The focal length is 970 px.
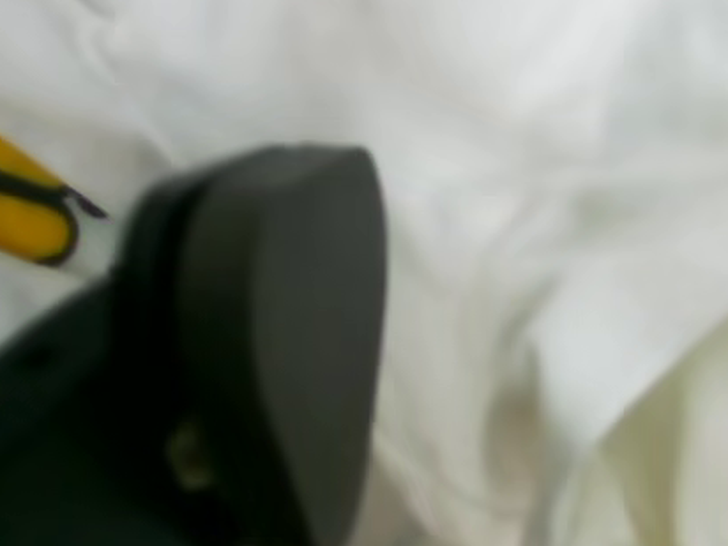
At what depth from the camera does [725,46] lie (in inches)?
8.13

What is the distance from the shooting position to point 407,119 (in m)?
0.23

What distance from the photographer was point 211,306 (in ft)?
0.27

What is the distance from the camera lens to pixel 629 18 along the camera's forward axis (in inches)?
8.34
